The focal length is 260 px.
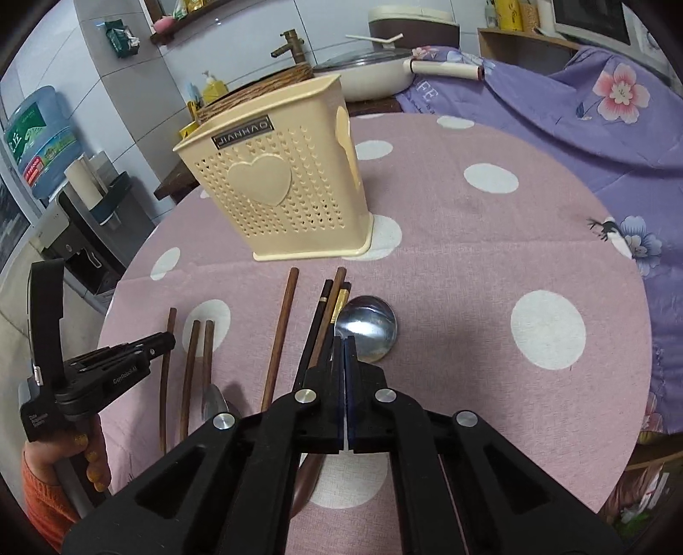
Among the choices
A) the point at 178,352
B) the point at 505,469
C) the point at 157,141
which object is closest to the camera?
the point at 505,469

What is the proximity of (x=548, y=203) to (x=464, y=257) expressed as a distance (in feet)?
0.467

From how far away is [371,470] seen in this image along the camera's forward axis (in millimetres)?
133

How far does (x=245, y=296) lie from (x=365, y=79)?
0.566m

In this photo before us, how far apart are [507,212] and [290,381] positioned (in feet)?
0.864

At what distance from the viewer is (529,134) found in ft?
1.321

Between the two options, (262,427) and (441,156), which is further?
(441,156)

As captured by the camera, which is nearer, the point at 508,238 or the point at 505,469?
the point at 505,469

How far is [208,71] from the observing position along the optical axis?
70.9 centimetres

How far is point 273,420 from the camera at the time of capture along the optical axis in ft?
0.211

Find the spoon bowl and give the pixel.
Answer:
(367,329)

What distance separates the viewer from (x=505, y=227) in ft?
0.721

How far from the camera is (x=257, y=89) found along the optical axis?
0.519 m

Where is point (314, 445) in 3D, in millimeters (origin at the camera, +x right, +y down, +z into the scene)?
(-7, 49, 64)

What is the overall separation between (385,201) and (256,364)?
21.7cm

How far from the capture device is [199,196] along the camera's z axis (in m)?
0.471

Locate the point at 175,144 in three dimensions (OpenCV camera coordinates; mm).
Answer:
(-642, -511, 778)

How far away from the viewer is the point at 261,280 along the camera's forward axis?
0.867ft
